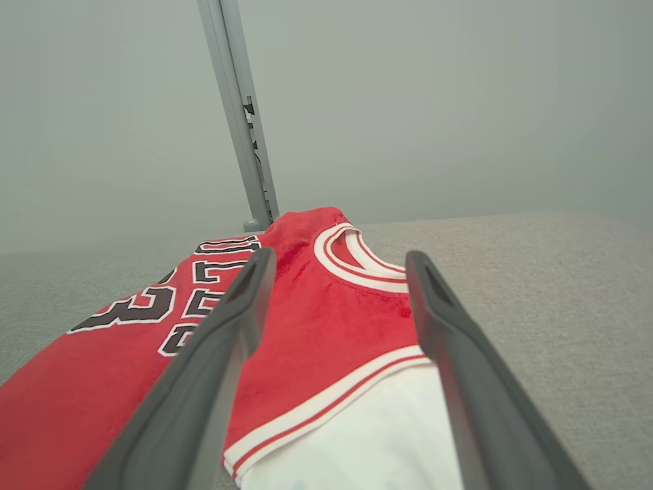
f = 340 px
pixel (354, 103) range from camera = 63.4 cm
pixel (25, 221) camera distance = 84.9 cm
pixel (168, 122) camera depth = 69.1 cm
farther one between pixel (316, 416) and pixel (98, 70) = Pixel (98, 70)
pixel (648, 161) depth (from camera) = 61.4 cm
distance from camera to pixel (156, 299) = 26.7 cm
